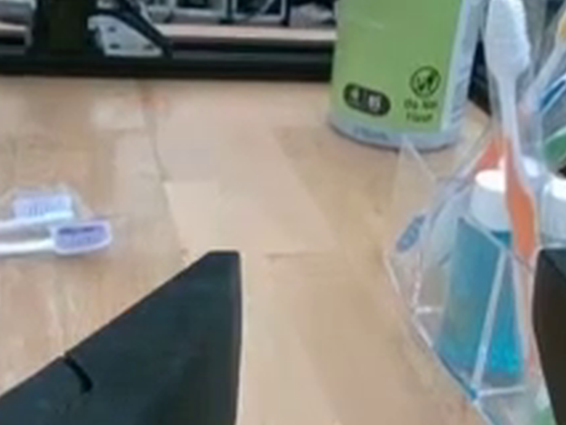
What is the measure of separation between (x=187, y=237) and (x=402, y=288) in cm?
12.6

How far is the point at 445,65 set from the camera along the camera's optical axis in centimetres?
62.2

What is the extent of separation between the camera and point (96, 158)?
0.582m

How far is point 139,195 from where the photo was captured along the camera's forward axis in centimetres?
53.9

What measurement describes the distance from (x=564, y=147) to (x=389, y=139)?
13.82 inches

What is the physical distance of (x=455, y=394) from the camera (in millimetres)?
395

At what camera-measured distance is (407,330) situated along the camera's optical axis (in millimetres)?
437

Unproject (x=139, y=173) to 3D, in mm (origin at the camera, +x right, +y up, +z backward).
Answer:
(-93, 26, -567)

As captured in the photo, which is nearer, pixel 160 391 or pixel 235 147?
pixel 160 391

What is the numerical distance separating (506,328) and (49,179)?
308mm

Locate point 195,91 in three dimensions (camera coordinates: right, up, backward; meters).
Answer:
(-0.074, 0.103, -0.725)

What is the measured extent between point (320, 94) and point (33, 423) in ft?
2.286

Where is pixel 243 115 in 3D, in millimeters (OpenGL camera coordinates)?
(-31, 78, -683)

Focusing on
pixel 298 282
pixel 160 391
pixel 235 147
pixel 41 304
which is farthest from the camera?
pixel 235 147

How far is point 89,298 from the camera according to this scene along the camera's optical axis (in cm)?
43.5

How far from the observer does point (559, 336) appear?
0.326ft

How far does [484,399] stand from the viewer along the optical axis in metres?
0.385

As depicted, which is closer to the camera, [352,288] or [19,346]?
[19,346]

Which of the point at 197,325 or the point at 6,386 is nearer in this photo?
the point at 197,325

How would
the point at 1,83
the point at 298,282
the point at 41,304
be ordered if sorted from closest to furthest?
the point at 41,304, the point at 298,282, the point at 1,83

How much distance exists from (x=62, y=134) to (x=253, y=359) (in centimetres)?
28.2

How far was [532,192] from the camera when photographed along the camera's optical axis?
1.035 ft

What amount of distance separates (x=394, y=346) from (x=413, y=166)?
23.0 centimetres
